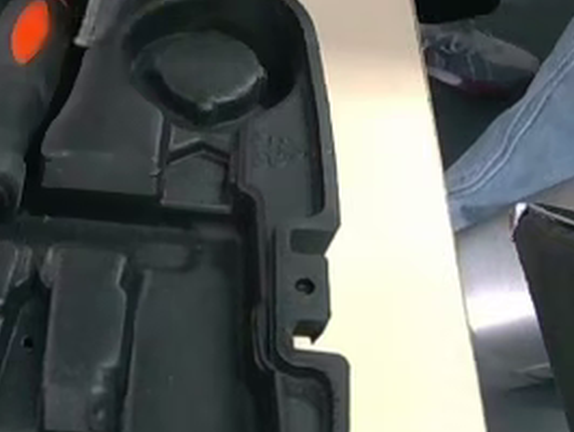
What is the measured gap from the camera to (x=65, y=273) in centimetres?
21.1

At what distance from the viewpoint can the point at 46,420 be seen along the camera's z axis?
193 mm

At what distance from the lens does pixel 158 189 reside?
0.785 ft

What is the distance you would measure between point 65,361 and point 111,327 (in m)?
0.01

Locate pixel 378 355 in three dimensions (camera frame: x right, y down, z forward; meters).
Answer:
(0.024, 0.037, 0.237)

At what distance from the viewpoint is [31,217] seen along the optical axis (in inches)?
9.17

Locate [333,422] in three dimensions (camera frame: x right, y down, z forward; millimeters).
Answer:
(10, 46, 195)

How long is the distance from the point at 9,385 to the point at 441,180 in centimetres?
14.9

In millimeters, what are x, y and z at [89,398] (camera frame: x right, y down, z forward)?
(-46, 42, 194)

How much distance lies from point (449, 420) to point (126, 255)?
9.3cm

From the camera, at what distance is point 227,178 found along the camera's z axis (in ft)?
0.81

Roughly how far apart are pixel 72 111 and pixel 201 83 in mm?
43

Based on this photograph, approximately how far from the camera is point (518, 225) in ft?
0.37

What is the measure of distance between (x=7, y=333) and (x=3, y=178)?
45 mm

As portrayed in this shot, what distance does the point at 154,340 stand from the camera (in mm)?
222

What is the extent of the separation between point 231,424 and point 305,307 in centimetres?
3.4

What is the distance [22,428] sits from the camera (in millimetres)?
195

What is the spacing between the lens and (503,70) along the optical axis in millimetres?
1258
